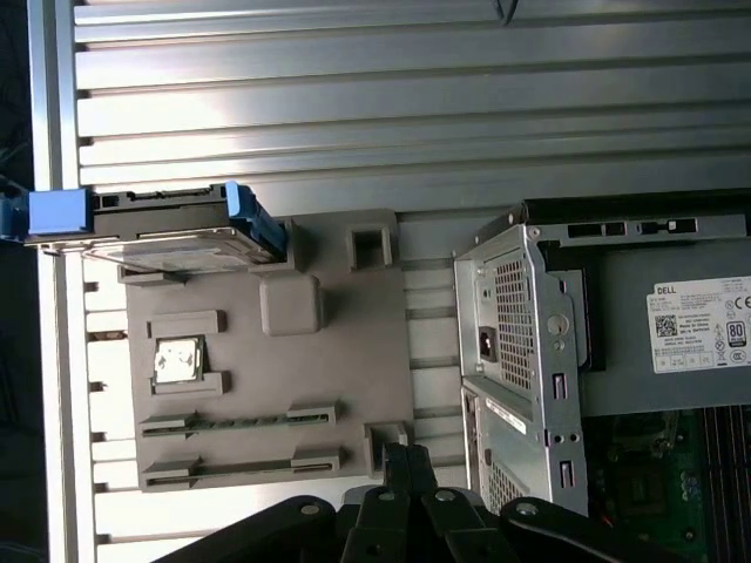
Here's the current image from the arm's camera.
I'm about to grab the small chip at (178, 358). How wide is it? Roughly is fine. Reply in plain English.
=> Approximately 4 cm.
